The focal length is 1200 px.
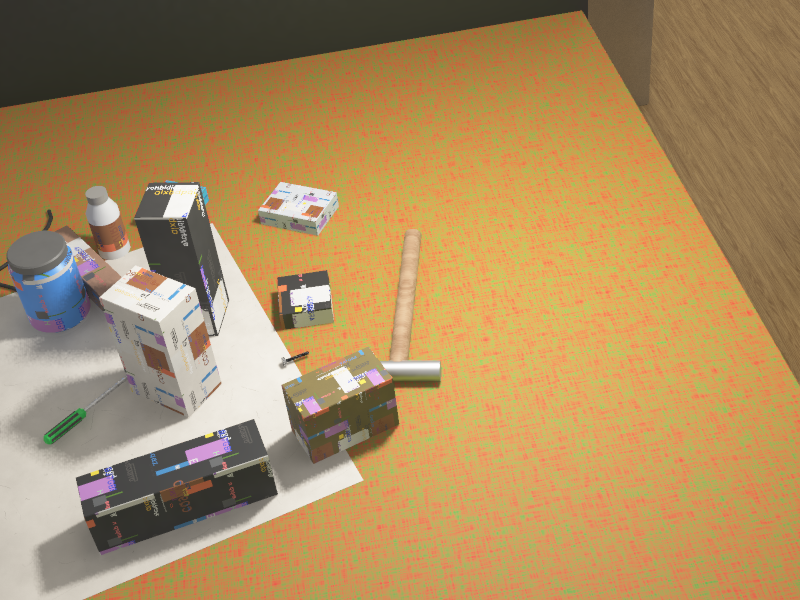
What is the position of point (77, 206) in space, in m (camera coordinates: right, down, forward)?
(-0.507, -0.147, 1.887)

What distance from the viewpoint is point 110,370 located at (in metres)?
1.603

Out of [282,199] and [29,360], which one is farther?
[282,199]

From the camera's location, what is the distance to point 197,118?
6.704 ft

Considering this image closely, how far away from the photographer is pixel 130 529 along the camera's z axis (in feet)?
4.487

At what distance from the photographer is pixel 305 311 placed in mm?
1613

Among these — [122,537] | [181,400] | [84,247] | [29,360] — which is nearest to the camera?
[122,537]

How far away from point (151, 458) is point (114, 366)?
0.856ft

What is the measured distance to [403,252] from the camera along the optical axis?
1696 millimetres

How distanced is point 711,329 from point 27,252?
0.911 meters

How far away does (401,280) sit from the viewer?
1.648m

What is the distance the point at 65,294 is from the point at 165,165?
38.8 cm

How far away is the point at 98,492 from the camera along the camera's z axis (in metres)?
1.354

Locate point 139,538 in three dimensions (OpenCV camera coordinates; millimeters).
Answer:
(-300, 274, 1382)

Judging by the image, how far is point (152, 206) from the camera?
1.517 m

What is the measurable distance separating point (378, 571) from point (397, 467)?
148 millimetres

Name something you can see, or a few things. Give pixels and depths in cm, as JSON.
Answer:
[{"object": "screwdriver", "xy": [75, 417], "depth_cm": 152.6}]

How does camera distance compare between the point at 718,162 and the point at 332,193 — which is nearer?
the point at 332,193
